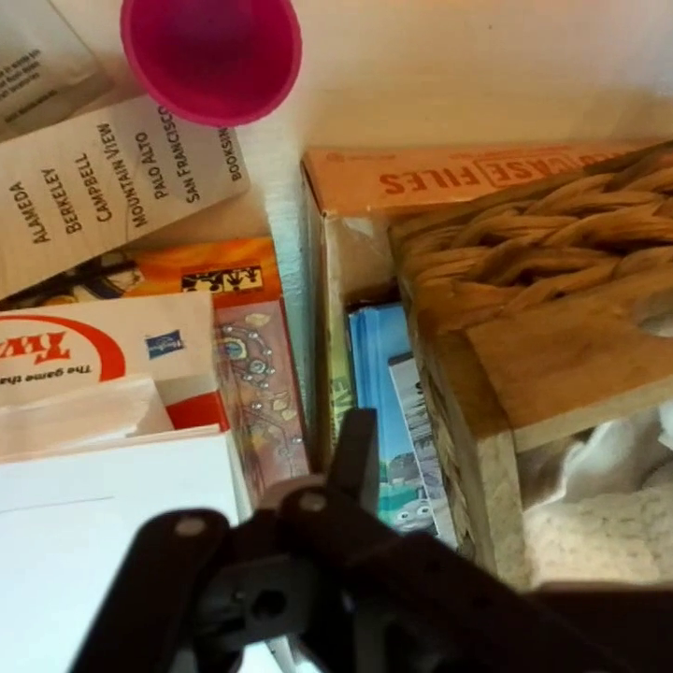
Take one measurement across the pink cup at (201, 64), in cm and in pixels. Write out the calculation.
Actual size ≈ 5.7 cm
Endpoints: (129, 64), (300, 64)
Size in the image = 300 - 129 = 171 px
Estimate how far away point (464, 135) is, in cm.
31.5
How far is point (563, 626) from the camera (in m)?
0.079
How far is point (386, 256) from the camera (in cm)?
28.1
